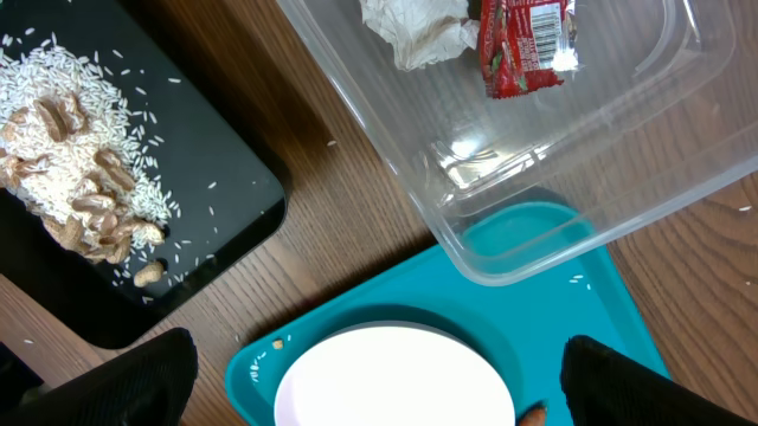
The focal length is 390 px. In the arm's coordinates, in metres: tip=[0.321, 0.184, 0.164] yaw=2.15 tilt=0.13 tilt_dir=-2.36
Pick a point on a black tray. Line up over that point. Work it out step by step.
Black tray: at (204, 155)
Spot straight below the gripper: (385, 180)
Error right in the picture: about -0.121 m
Error up in the picture: about 0.016 m
Picture right, in the arm's axes = (cos(yaw), sin(yaw)) = (cos(2.15), sin(2.15)) = (-0.547, 0.837)
Picture up, in the arm's axes = (-sin(yaw), cos(yaw)) = (-0.837, -0.547)
Move = error right * picture right + error up * picture up = -0.121 * (-0.547, 0.837) + 0.016 * (-0.837, -0.547) = (0.053, -0.110) m
New position = tip + move = (0.321, 0.184) + (0.053, -0.110) = (0.374, 0.074) m
Distance to move = sqrt(0.053^2 + (-0.110)^2) = 0.122 m
Lined up before moving (within 0.02 m)? 0.122 >= 0.02, so no
